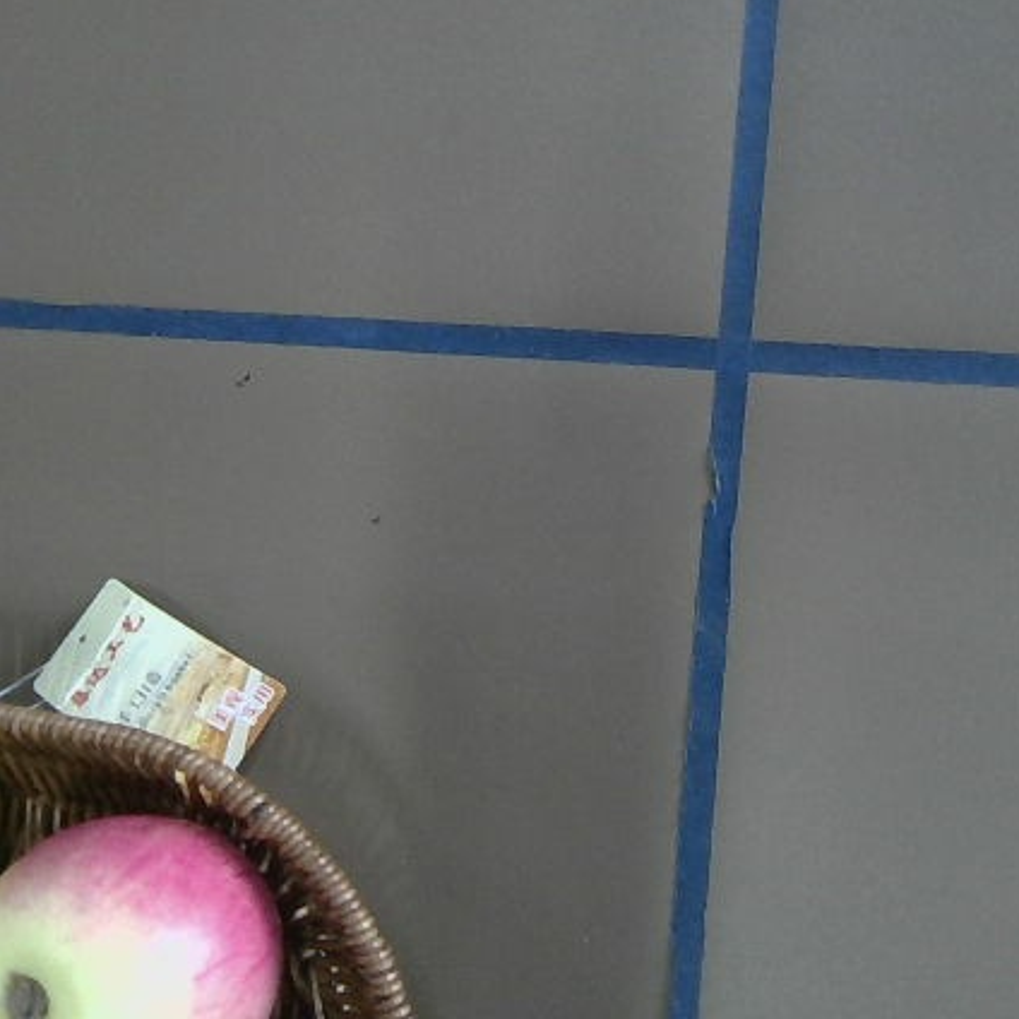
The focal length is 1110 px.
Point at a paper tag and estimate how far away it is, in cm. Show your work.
Location: (133, 669)
Edge pixels: (70, 634), (249, 746)
Apparent span = √((249 - 70)² + (746 - 634)²) = 211 px
Real span ≈ 7.1 cm
Distance from the camera = focal length × real span / apparent span = 1110 × 7.1 / 211 = 37.4 cm
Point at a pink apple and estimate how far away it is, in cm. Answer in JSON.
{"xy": [133, 916], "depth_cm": 28.3}
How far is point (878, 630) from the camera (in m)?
0.331
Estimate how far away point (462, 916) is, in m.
0.345
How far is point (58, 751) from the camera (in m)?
0.325
